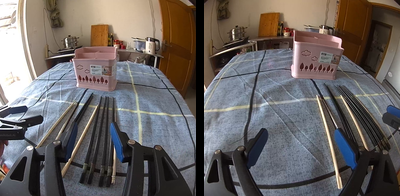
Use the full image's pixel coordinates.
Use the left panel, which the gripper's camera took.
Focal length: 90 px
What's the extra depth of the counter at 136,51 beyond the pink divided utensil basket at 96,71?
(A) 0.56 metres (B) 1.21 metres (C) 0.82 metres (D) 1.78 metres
(C) 0.82 metres
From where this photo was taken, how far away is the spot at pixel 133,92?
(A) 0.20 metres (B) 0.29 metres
(B) 0.29 metres
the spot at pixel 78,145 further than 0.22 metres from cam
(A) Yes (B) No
(B) No
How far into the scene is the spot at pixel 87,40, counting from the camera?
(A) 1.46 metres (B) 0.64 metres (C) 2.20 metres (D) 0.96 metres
(A) 1.46 metres
